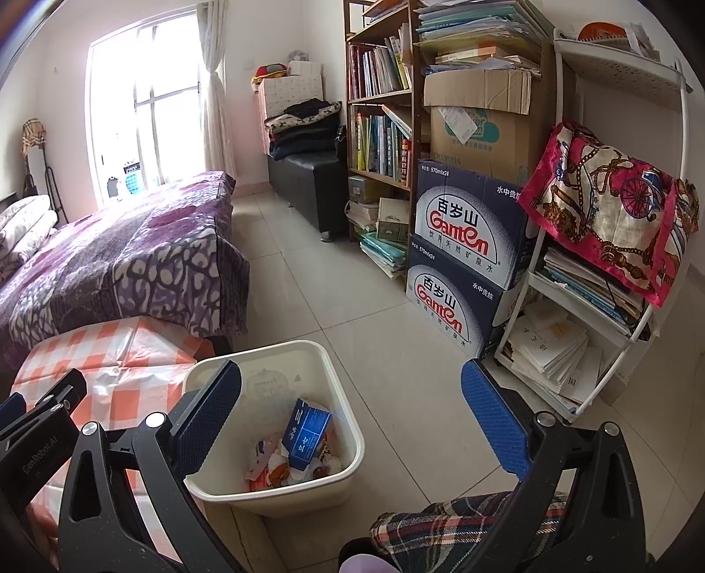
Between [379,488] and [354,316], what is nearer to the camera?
[379,488]

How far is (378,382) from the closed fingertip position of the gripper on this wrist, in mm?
553

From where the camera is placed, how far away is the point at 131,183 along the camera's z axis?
2.930 metres

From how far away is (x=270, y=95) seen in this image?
60.41 inches

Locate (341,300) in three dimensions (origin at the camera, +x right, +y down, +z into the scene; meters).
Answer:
(-0.040, 0.043, 0.933)

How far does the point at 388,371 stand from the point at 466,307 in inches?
10.21

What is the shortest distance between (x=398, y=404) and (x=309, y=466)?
26.4cm

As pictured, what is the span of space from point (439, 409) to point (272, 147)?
5.893 ft

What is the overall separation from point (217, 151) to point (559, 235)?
2.434 m

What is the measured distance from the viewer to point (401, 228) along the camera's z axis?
0.894 m

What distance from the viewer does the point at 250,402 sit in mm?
423

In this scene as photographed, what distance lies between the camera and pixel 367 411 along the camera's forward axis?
574 mm

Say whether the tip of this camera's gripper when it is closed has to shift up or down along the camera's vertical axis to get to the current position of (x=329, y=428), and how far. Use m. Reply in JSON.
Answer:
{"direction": "down", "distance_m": 0.222}

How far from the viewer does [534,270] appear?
1.598 feet

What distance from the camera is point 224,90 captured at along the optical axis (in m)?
1.705

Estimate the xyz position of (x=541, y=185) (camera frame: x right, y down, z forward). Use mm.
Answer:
(362, -196, 402)

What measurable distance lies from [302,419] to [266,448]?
14.2 centimetres

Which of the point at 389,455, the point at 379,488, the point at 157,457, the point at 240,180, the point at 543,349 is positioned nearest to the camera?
the point at 157,457

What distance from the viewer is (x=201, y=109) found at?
175.5cm

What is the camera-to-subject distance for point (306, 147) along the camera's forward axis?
155.3cm

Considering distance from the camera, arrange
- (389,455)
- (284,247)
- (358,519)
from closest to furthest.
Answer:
(358,519), (389,455), (284,247)

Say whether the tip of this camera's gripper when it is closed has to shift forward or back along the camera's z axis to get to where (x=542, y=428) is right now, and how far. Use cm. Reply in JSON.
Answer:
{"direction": "back", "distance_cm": 7.1}

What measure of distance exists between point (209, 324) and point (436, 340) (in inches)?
23.84

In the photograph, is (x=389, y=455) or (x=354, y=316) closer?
(x=389, y=455)

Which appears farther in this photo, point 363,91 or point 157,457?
point 363,91

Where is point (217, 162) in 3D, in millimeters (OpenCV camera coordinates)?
(-1170, -1080, 1962)

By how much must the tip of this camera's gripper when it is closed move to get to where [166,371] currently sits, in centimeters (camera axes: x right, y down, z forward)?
(-30.1, 9.8, 21.9)
